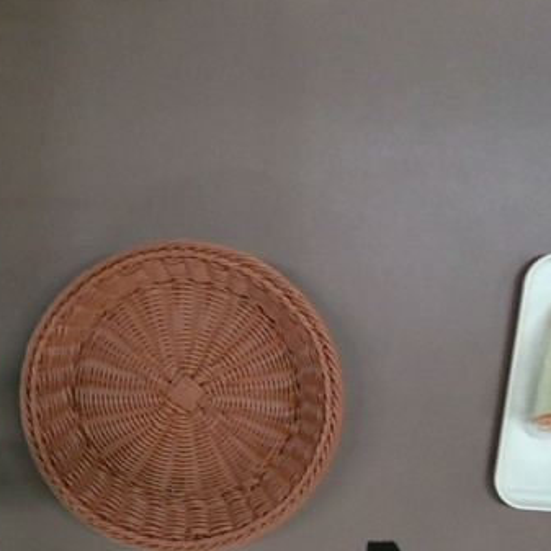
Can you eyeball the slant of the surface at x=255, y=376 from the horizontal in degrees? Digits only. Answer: 2
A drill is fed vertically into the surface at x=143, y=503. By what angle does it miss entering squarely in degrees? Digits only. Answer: 38
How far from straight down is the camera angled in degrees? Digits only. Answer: 4
